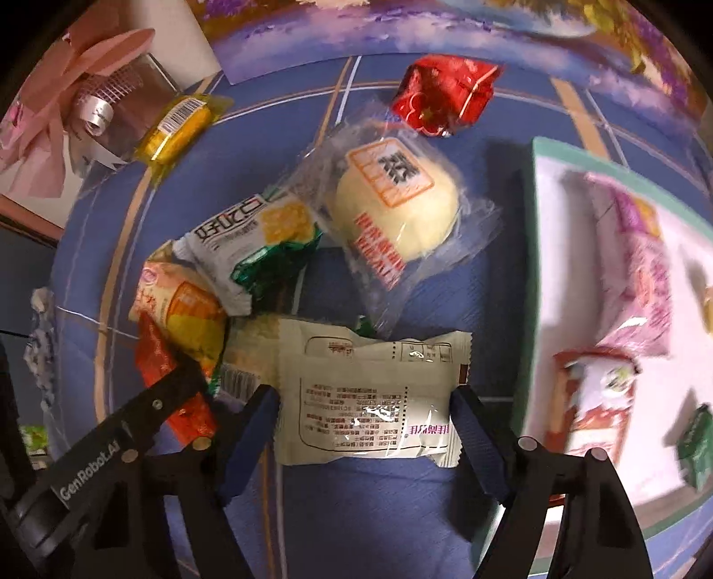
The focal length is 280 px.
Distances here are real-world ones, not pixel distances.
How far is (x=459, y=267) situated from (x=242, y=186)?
15.8cm

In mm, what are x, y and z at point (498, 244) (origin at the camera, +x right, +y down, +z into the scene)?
(73, -37, 129)

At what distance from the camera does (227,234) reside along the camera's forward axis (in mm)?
118

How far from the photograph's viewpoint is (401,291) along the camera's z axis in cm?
10.7

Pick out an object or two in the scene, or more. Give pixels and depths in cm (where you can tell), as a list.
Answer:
- pale wrapper (370,397): 10.1 cm
- clear-wrapped bun (397,214)
- red candy (446,96): 10.3 cm

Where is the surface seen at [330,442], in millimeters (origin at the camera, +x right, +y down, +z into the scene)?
(-12, 52, 101)

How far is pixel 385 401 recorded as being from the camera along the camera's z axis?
10.1 centimetres

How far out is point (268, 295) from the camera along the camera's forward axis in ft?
0.492

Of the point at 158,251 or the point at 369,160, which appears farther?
the point at 158,251

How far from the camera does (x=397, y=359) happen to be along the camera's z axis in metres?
0.104

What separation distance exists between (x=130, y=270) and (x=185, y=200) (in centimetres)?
8.8

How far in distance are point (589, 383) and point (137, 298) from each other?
24.3 cm

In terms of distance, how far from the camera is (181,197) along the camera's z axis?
0.610ft

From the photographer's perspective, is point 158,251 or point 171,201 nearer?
point 158,251

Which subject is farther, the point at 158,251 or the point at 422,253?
the point at 158,251

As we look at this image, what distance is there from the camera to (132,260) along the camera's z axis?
0.622 feet

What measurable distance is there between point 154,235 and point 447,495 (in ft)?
0.952

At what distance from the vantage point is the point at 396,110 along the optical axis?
0.130 m
